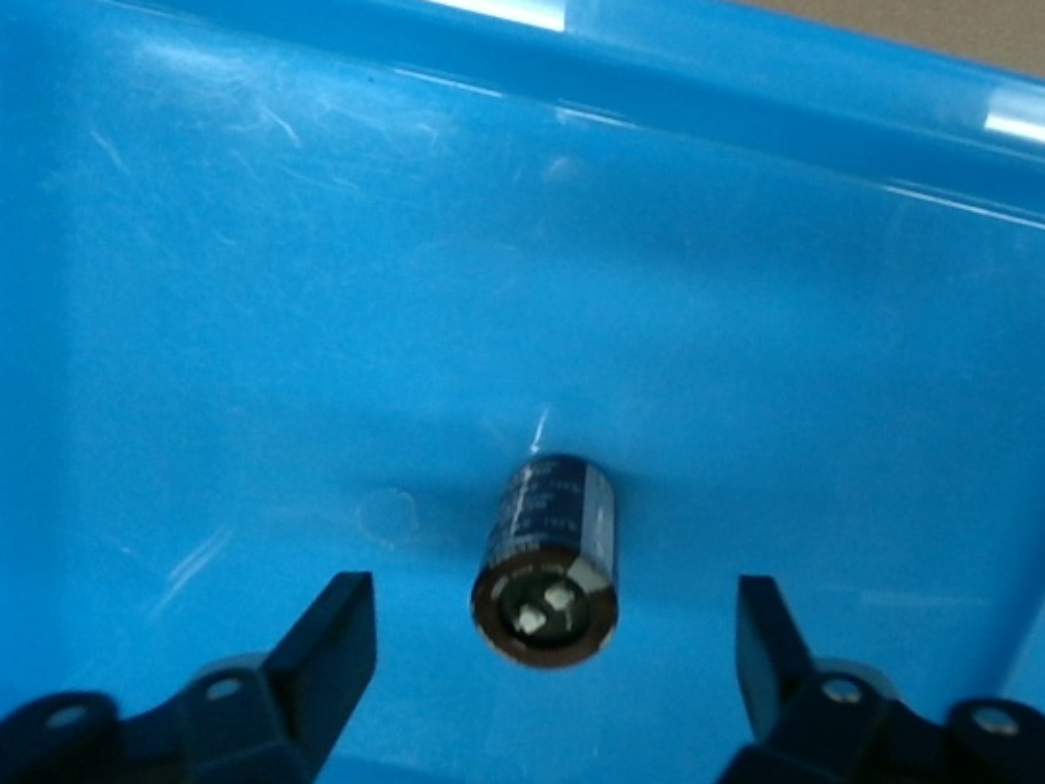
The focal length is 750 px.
For a two-finger grasp, how wide is the capacitor near (x=547, y=564)? [millimetres] Leave out the unit. Answer: 28
At what distance from the camera does the capacitor near (x=547, y=564) appear? [millimetres] Leave out the unit. Answer: 147
how big is the capacitor near (x=547, y=564) lengthwise
[millimetres] Leave out the unit. Answer: 49
